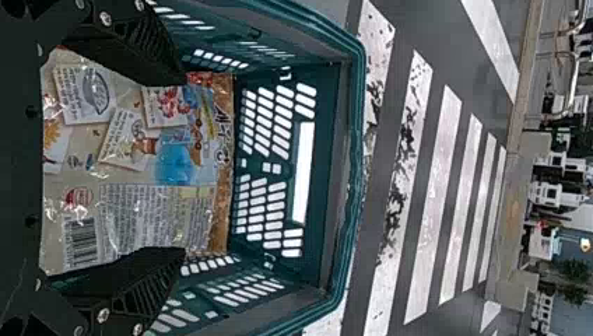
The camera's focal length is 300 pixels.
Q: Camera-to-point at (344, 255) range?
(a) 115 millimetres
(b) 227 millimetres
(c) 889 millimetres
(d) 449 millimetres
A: b
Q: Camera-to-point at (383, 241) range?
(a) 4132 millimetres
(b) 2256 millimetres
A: b
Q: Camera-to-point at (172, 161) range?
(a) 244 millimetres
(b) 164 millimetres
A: a
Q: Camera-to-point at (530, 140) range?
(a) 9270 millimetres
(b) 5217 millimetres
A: b
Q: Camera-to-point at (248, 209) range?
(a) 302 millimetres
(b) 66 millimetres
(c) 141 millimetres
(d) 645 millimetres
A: a
